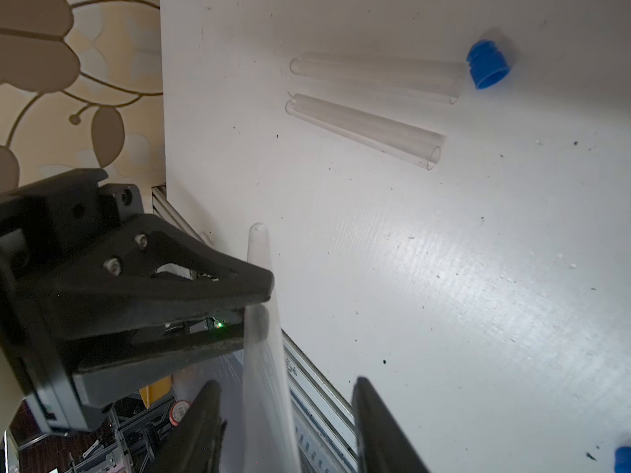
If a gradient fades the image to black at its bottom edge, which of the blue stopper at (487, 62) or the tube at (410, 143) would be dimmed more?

the tube

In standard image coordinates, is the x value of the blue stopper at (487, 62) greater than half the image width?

yes

